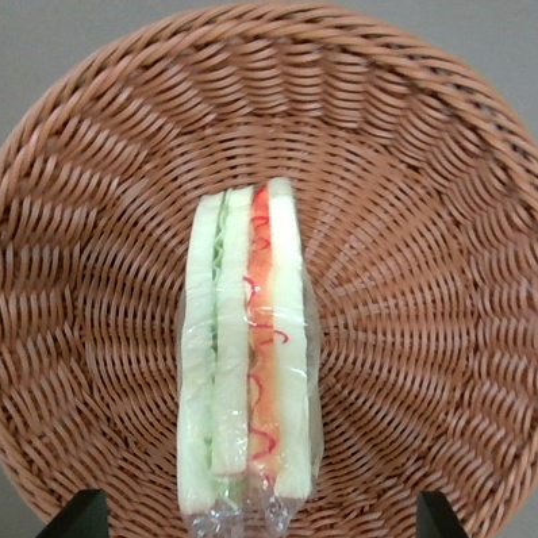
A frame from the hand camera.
Across and up/down, how far is the reddish-brown woven basket located at (x=444, y=253) from where the TCP is pointing? Answer in centimetres. Round it. Leave out the unit. Use signs: + is right and up.
9, 7

What forward distance along the gripper's axis separates the fingertips from the reddish-brown woven basket located at (x=444, y=253)? Answer in centimetres. Round it. Leave out the unit.
12

